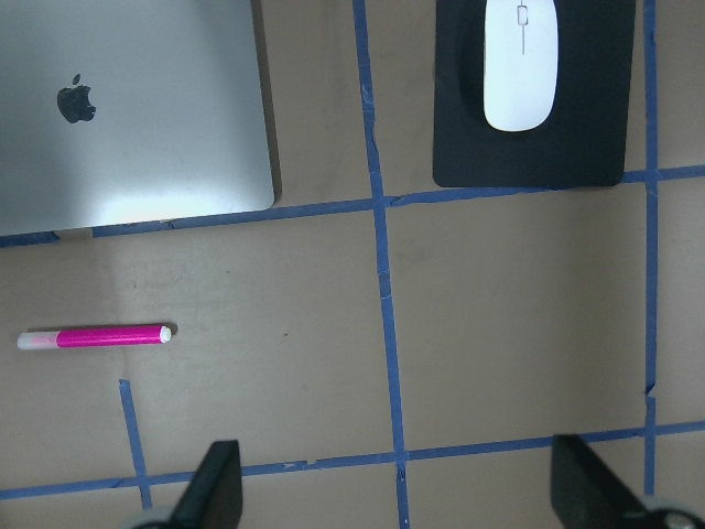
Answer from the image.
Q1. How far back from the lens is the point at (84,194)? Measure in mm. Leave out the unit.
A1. 427

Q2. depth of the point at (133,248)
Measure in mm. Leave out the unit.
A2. 444

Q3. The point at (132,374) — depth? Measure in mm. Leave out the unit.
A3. 464

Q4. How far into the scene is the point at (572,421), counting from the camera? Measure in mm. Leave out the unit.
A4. 481

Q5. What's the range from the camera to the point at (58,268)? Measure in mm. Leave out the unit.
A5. 445

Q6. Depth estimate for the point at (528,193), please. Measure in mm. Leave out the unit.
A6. 443

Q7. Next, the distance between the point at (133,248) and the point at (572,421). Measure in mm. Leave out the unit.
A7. 432

